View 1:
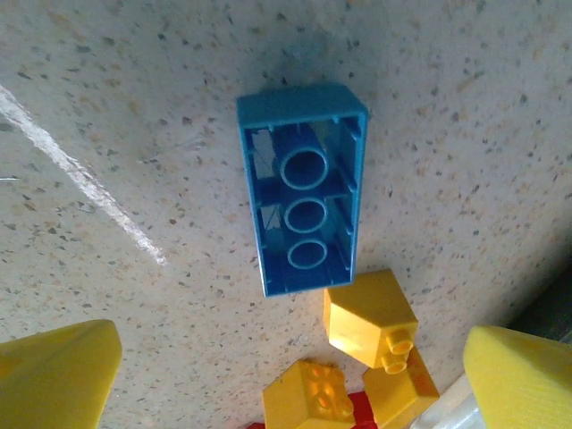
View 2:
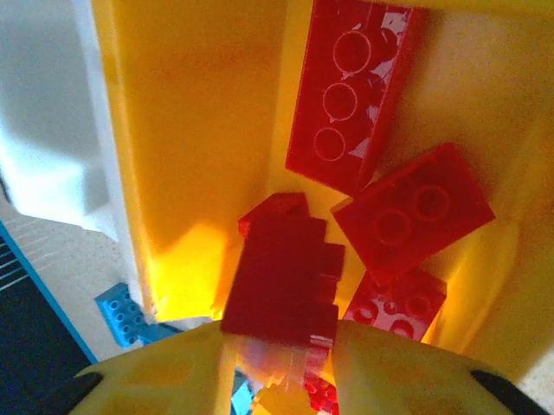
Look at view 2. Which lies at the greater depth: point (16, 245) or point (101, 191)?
Point (16, 245)
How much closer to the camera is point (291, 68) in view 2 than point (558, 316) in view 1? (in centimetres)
2 centimetres
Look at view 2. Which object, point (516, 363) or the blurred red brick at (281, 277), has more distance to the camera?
The blurred red brick at (281, 277)
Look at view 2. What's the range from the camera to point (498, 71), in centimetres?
About 11 centimetres
